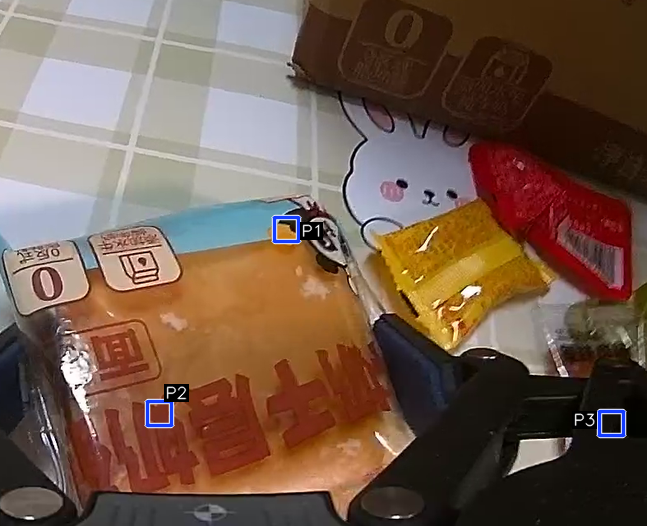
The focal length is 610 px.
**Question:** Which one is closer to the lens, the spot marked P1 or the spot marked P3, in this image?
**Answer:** From the camera's viewpoint, the closer of the spot marked P1 and the spot marked P3 is the spot marked P3.

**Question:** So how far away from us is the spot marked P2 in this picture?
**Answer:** Looking through the camera, the spot marked P2 is about 12.4 cm away.

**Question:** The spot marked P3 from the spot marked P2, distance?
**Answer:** The actual distance between the spot marked P3 and the spot marked P2 is close to 8.8 cm.

